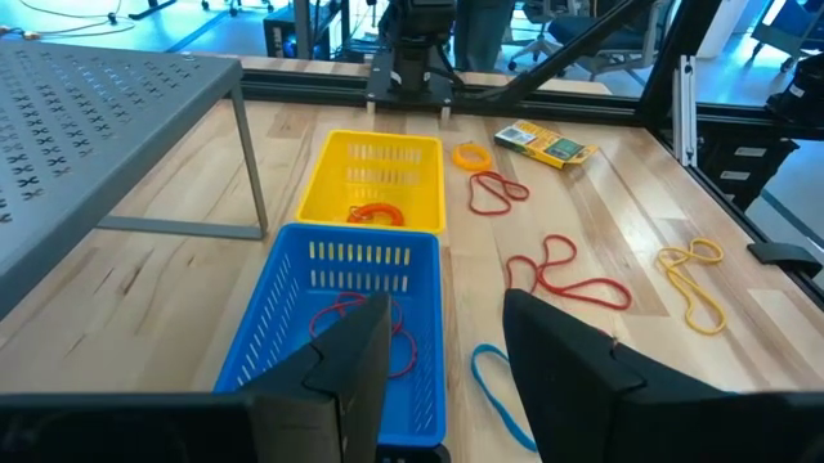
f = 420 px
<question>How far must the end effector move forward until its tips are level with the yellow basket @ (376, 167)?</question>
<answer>33.8 cm</answer>
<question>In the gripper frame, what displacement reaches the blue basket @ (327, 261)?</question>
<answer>7.7 cm to the left, then 7.1 cm down, then 19.3 cm forward</answer>
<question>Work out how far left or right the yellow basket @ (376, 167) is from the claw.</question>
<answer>5.1 cm to the left</answer>
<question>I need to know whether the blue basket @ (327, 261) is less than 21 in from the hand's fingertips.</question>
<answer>yes</answer>
